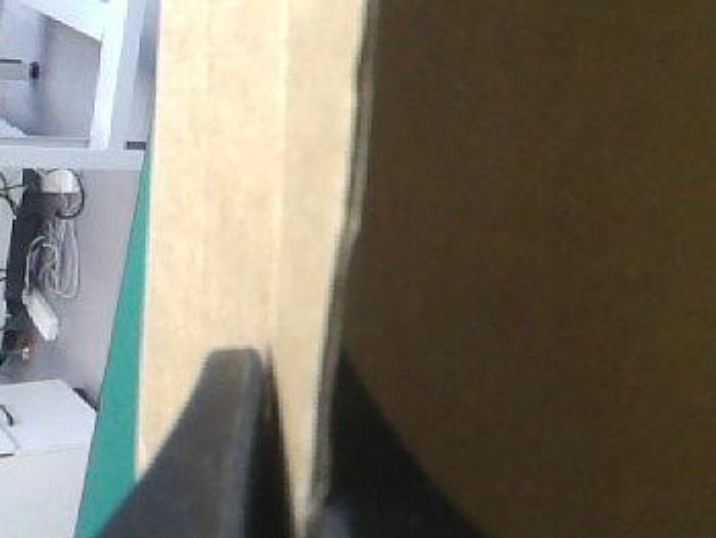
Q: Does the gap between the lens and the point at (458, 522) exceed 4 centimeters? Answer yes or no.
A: Yes.
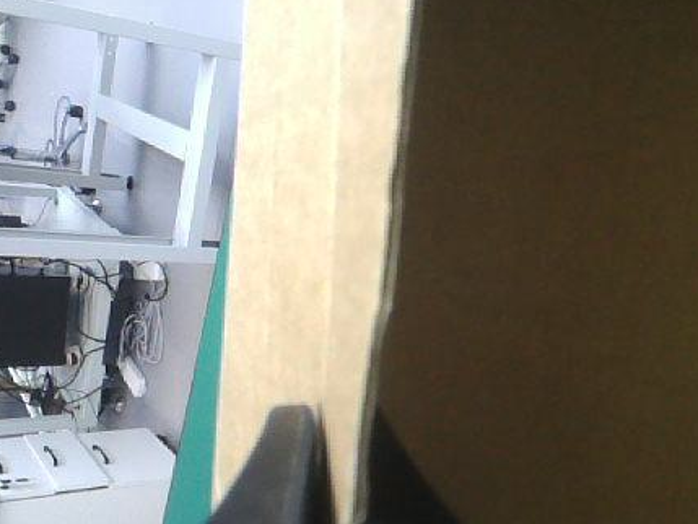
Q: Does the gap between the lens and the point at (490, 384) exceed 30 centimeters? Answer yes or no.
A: No.
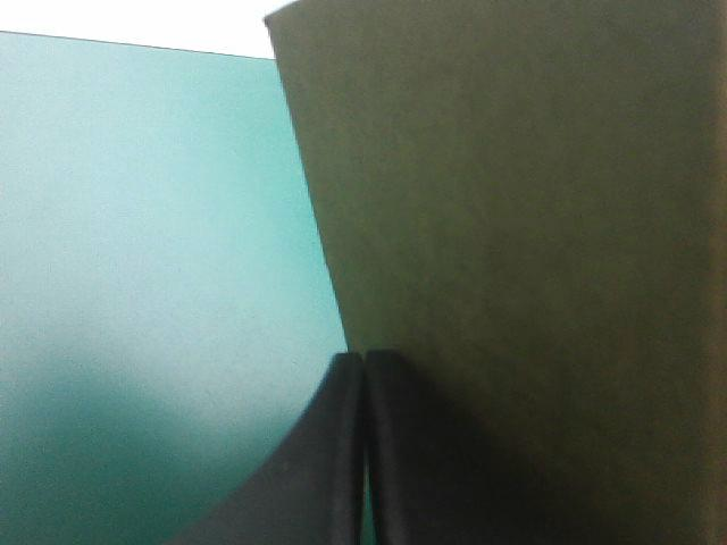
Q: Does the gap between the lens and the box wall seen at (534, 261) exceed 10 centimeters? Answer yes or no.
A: No.
